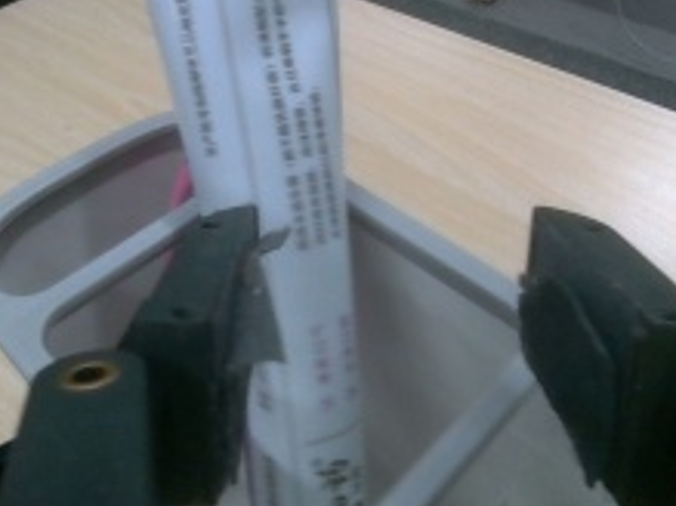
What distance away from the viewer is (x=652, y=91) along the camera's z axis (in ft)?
4.77

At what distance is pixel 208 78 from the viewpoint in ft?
0.42

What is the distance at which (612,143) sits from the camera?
0.34 metres

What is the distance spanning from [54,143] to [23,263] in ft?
0.70

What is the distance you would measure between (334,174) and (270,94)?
22 millimetres

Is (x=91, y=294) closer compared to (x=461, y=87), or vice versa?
(x=91, y=294)

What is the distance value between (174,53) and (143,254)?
44 mm

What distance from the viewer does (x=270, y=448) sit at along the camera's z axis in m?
0.15

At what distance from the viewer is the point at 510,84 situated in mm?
374

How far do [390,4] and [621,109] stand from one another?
4.906ft

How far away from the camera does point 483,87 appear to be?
0.37m

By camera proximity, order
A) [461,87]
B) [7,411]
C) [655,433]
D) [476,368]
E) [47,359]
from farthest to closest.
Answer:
[461,87] → [7,411] → [476,368] → [47,359] → [655,433]

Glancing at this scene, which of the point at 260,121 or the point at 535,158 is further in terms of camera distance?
the point at 535,158

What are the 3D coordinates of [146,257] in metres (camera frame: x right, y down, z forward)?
(-0.042, 0.001, 0.146)

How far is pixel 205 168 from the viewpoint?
0.438 feet

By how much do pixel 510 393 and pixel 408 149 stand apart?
0.24 meters

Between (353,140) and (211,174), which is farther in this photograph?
(353,140)

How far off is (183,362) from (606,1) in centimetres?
191.6

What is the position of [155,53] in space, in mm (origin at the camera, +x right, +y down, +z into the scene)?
(-111, -121, 400)

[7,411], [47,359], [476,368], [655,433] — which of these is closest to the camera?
[655,433]

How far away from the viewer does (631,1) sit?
1714 millimetres

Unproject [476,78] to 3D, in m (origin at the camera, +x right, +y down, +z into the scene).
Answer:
(0.079, -0.099, 0.377)

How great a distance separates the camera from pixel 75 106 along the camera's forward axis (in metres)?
0.37
